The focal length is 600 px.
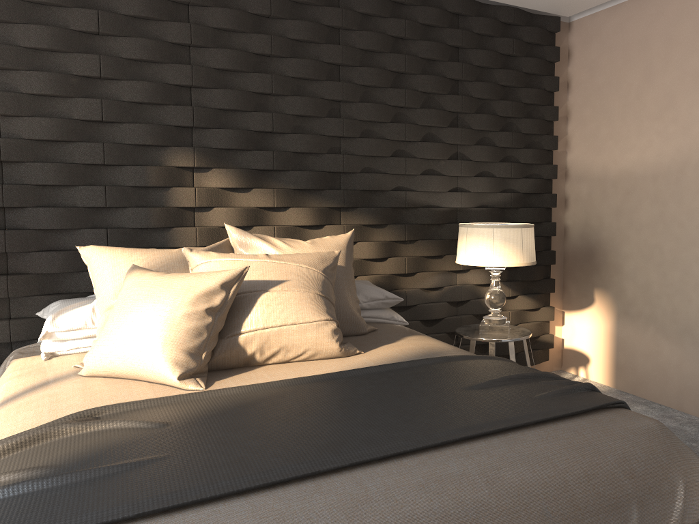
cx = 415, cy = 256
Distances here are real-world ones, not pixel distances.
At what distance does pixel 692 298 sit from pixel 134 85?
3.16 metres

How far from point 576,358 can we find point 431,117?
201 cm

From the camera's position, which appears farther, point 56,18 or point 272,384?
point 56,18

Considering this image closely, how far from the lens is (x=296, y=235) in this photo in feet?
10.8

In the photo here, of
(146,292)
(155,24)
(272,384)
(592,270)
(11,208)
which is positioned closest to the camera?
(272,384)

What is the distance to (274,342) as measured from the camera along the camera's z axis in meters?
2.17

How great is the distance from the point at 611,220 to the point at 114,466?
132 inches

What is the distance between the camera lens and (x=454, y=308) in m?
3.87

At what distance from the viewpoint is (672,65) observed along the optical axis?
351 cm

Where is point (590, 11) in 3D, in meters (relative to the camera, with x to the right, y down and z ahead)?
(1.18, -1.65, 4.05)

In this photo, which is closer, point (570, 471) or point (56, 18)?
point (570, 471)

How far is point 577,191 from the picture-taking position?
13.9 ft

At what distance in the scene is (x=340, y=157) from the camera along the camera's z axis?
337 cm

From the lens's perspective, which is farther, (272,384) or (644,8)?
(644,8)

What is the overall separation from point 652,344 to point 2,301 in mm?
3477

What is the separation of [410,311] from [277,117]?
1.39 m

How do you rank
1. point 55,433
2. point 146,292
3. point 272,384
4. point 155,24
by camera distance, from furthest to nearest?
point 155,24 > point 146,292 > point 272,384 > point 55,433

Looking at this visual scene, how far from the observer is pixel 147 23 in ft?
9.42

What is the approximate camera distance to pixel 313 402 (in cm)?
175

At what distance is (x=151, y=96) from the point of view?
287cm

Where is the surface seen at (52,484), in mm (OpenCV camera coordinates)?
(-771, 485, 1274)

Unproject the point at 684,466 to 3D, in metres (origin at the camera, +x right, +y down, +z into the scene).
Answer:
(0.75, 0.59, 1.68)

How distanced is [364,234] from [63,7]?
1808 millimetres
